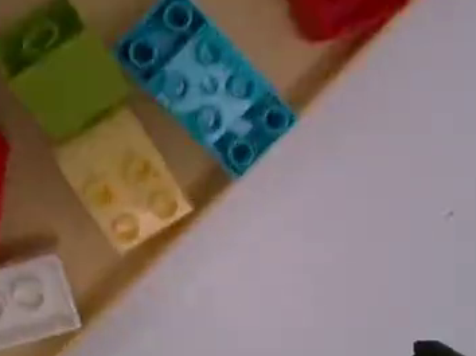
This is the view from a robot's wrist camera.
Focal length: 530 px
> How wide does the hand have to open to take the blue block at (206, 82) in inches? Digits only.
1.2
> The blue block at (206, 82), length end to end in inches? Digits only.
2.5
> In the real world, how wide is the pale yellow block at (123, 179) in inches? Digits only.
1.3
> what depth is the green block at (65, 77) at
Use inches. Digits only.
6.6
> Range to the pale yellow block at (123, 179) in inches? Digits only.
7.3
